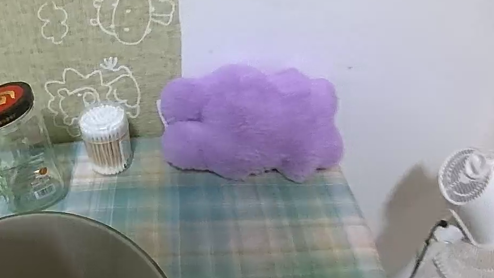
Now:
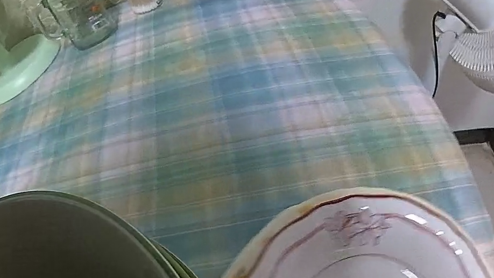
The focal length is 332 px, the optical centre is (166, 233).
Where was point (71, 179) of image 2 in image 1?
out of view
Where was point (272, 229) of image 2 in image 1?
out of view
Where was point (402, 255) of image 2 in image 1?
out of view
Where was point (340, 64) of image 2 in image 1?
out of view
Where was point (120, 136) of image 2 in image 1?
out of view
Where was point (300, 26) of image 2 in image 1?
[299, 275]
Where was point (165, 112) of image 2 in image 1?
out of view
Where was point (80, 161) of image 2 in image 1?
out of view
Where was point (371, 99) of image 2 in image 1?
out of view
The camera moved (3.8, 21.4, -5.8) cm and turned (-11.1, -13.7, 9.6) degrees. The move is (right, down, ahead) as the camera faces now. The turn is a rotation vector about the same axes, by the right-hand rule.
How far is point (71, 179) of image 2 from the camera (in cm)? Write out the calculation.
Same point in image 1: out of view, so can't triangulate
Depth by eye ≈ 34.3 cm
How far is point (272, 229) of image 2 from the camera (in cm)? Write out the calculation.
Same point in image 1: out of view, so can't triangulate
Depth by eye ≈ 20.6 cm
